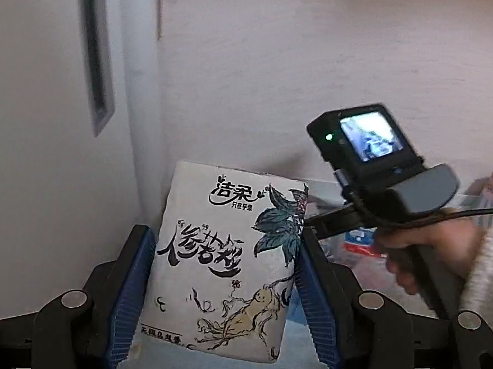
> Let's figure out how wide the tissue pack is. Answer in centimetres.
4.3 centimeters
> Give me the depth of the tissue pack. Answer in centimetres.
10.1 centimeters
